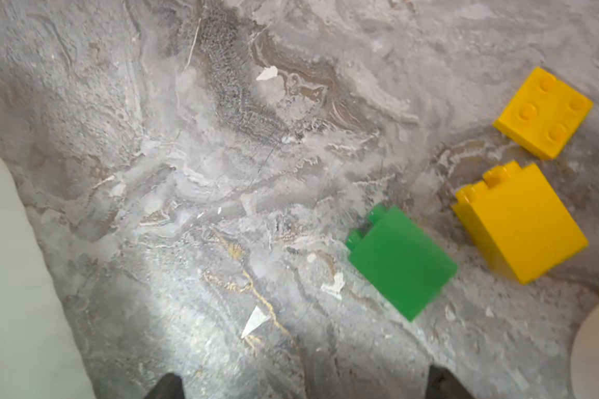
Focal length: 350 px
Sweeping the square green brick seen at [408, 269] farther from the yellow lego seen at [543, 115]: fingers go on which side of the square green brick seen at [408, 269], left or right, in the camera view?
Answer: right
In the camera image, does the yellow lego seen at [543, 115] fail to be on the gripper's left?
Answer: yes
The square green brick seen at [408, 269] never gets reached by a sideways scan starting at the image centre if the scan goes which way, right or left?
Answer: left
